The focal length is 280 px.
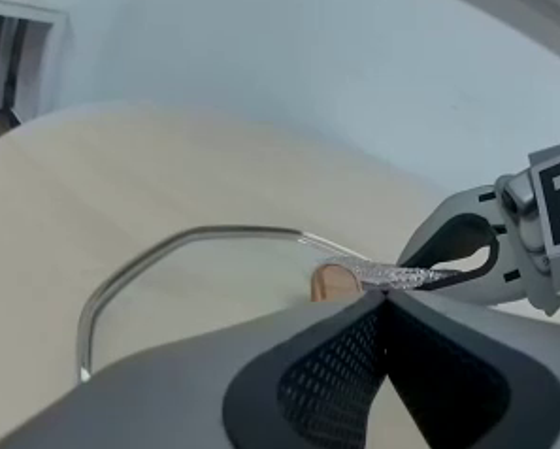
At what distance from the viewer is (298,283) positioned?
0.300 meters

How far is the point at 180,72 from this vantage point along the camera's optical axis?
3.531 ft

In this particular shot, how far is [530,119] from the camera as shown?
1.969 feet

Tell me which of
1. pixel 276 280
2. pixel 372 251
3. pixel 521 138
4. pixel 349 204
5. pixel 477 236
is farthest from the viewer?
pixel 521 138

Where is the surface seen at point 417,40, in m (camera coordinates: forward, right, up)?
(0.665, 0.387, 0.553)

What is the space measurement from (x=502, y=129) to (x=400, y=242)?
61.6 centimetres

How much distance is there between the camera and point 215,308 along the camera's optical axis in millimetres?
245

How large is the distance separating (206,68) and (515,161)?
1.166m

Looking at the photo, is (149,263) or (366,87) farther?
(366,87)

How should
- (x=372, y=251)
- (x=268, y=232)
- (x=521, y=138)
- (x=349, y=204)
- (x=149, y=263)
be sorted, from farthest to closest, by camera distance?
(x=521, y=138), (x=349, y=204), (x=372, y=251), (x=268, y=232), (x=149, y=263)

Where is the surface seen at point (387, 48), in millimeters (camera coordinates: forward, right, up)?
(715, 301, 538)

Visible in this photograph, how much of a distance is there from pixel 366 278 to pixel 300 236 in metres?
0.156

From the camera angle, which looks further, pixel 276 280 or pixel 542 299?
pixel 276 280

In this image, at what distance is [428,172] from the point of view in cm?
81.8

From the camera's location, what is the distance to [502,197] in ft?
0.556

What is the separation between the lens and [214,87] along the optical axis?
103.0cm

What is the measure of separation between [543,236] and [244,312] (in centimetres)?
23.0

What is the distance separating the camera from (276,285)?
28.8 centimetres

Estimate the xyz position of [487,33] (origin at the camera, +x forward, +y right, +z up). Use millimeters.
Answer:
(556, 588, 562)

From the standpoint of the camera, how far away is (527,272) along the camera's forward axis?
5.96 inches

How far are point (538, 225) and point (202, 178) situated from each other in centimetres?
39.4

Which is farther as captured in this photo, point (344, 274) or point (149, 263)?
point (149, 263)

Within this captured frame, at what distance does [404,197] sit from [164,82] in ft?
3.470
